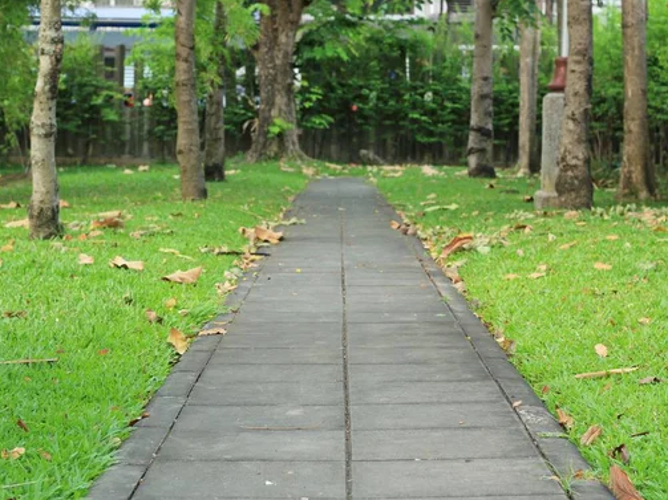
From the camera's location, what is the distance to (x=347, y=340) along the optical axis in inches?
283

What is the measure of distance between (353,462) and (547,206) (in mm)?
10614

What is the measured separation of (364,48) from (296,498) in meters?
29.9

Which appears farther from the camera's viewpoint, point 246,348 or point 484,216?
point 484,216

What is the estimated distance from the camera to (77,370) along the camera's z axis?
603 cm

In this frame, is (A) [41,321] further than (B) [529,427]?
Yes

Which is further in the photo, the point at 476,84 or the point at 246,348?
the point at 476,84

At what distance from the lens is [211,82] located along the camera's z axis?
67.1 ft

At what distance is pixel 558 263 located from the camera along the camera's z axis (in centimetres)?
961

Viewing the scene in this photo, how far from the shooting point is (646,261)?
919 centimetres

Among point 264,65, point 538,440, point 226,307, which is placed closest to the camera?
point 538,440

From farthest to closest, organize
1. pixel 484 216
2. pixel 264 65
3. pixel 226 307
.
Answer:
pixel 264 65, pixel 484 216, pixel 226 307

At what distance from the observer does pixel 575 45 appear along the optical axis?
46.6 feet

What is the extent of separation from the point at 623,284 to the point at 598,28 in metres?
19.6

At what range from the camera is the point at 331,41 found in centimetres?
3015

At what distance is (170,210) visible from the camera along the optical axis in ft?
47.7

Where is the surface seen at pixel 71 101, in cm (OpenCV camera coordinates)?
(-697, -394, 2950)

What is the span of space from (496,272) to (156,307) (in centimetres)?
311

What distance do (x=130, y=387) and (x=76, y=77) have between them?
2494 cm

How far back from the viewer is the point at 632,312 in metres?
7.36

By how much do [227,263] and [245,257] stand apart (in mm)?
559

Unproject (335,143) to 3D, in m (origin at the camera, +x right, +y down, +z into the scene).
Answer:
(0.04, -3.18, 33.18)

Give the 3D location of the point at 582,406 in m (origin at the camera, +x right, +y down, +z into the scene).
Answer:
(1.22, 0.77, 5.40)
